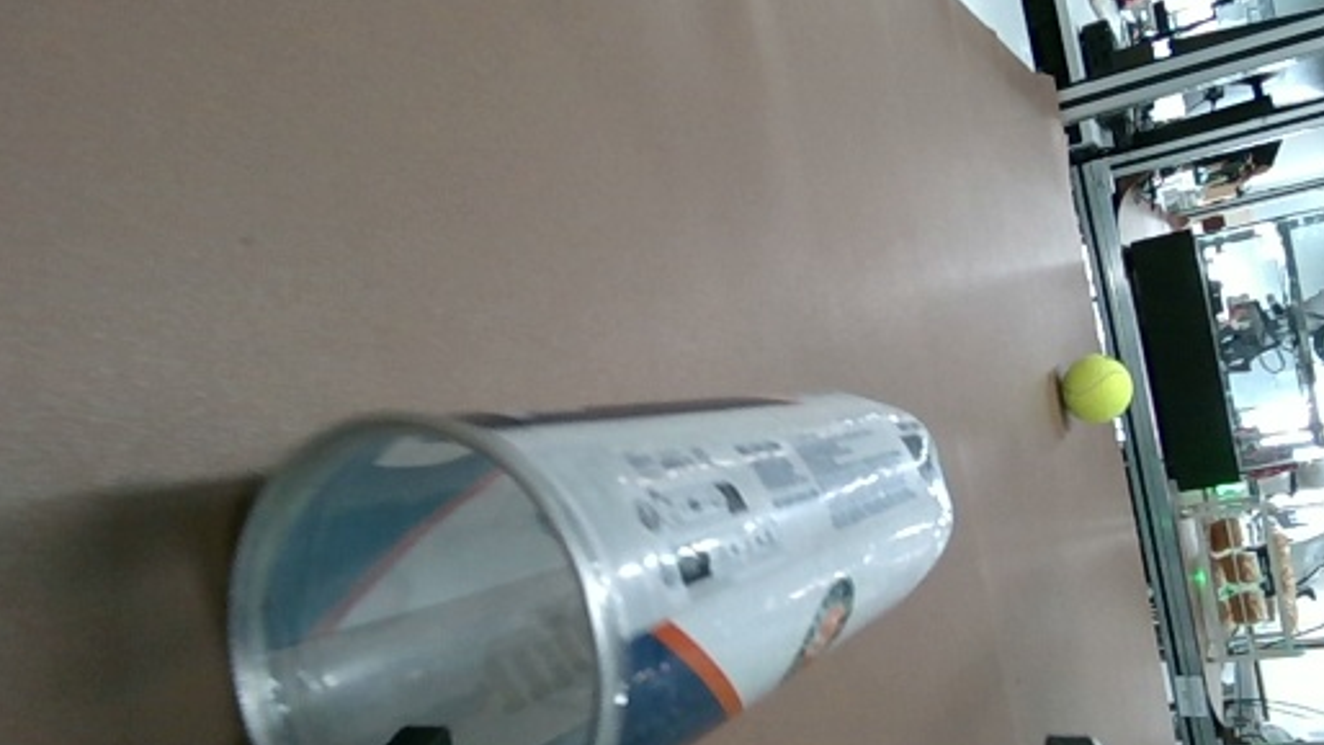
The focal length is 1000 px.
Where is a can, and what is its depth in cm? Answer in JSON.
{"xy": [578, 589], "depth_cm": 14.3}
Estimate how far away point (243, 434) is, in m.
0.177
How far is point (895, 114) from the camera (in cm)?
60.3
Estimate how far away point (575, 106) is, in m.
0.291
